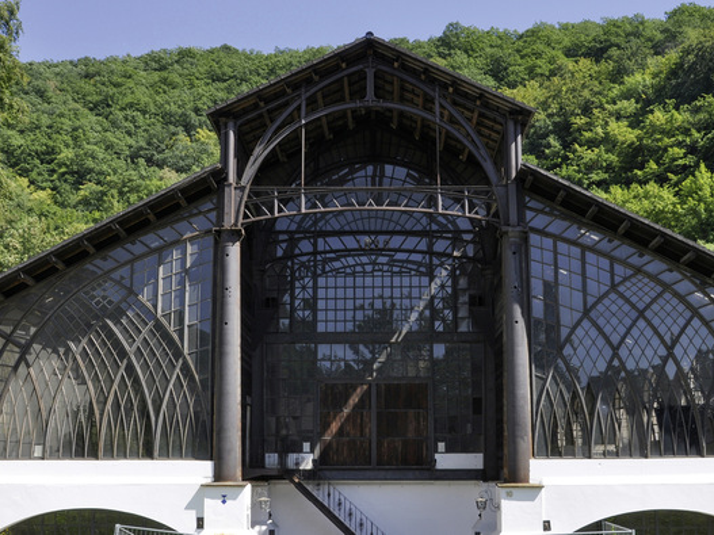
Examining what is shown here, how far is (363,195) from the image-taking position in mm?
24788

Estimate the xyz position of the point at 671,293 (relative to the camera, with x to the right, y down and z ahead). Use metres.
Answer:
(7.59, 0.62, 20.91)

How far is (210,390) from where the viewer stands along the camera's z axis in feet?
69.2

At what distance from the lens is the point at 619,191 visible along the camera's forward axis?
52180 millimetres

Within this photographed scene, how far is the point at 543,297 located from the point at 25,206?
40930mm

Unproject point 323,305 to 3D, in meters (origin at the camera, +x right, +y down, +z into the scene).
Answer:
(-0.94, 1.05, 24.29)

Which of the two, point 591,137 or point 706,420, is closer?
point 706,420

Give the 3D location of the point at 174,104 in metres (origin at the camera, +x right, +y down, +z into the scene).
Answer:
(-16.06, -14.29, 77.49)

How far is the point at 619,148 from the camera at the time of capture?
58.4m

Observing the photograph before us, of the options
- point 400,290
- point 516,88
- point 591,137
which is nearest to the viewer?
point 400,290

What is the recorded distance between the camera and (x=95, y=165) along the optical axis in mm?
68113

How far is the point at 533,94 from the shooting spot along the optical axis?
72.3 meters

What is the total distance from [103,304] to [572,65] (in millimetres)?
63339

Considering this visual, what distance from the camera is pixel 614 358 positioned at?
20.8m

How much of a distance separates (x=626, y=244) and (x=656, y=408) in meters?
3.99

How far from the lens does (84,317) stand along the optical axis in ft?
71.6

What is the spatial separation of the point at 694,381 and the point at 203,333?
466 inches

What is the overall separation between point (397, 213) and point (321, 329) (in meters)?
3.90

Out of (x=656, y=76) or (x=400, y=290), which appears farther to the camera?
(x=656, y=76)

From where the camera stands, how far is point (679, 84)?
63.9 meters

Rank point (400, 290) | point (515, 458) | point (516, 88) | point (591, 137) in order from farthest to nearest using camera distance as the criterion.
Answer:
point (516, 88)
point (591, 137)
point (400, 290)
point (515, 458)

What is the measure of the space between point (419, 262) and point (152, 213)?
24.3 feet

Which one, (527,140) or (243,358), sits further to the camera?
(527,140)
